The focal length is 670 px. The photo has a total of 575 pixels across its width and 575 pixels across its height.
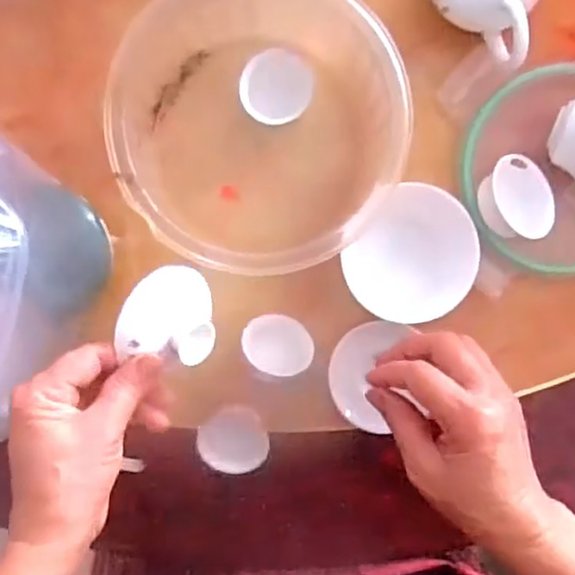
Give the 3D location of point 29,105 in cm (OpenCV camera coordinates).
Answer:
(-16.3, -11.5, 42.6)

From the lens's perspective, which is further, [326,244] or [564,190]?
[564,190]

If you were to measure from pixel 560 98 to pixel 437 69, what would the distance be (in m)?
0.08

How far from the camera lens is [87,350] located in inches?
14.28

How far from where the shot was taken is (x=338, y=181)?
458 millimetres

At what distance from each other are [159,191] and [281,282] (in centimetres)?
12.5

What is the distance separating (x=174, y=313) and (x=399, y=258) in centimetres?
14.4

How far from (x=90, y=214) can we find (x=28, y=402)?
12.7cm

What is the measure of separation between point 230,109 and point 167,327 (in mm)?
165

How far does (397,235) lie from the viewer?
41.8 cm

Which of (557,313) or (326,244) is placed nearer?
(326,244)

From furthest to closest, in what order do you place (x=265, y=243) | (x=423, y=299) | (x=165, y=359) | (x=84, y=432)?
(x=265, y=243)
(x=423, y=299)
(x=165, y=359)
(x=84, y=432)

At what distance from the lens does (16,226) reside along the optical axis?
34.0 cm

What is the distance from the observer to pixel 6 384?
352mm

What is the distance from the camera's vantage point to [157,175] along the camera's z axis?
449 mm

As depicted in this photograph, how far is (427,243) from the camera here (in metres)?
0.42

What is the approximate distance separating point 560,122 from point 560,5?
0.10m

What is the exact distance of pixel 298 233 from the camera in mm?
463

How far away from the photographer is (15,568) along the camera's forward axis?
310mm

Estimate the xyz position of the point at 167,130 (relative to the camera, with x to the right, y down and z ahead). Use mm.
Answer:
(-80, -104, 449)

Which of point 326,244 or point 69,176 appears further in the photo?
point 69,176

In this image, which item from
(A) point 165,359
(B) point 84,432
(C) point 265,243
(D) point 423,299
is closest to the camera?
(B) point 84,432

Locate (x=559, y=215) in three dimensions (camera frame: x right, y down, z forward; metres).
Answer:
(0.185, -0.049, 0.457)
